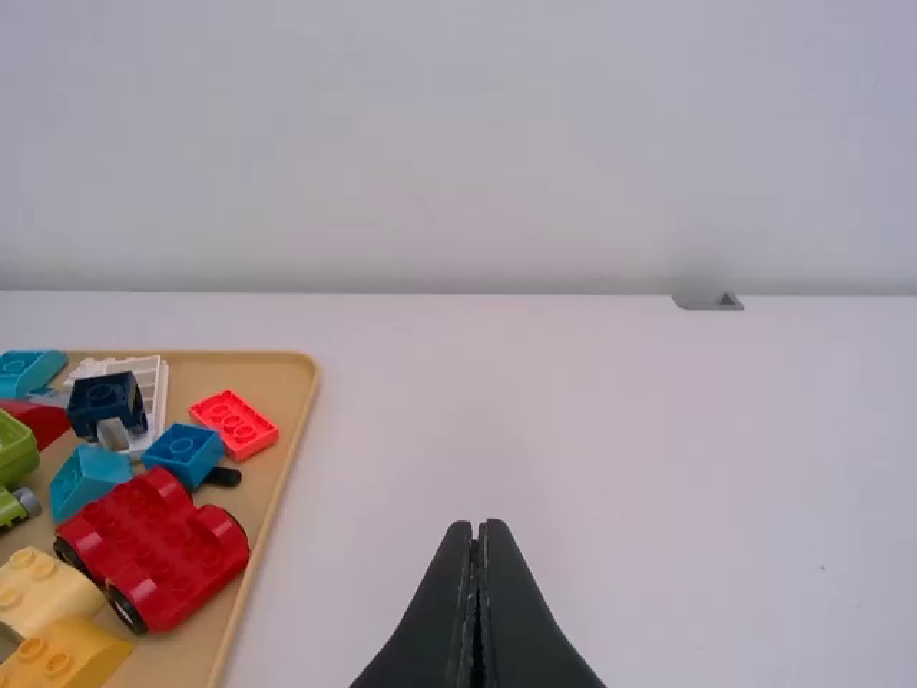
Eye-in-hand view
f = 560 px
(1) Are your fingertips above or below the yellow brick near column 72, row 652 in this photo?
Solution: above
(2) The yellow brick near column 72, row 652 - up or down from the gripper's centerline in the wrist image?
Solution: down
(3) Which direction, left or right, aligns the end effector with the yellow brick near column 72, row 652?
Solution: left
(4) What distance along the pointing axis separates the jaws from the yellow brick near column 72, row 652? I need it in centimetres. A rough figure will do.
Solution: about 9 centimeters
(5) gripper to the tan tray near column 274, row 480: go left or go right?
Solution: left
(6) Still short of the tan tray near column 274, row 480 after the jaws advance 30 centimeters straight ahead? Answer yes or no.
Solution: no
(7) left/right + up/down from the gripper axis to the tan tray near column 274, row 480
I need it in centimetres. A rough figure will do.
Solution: left 12 centimeters / down 15 centimeters
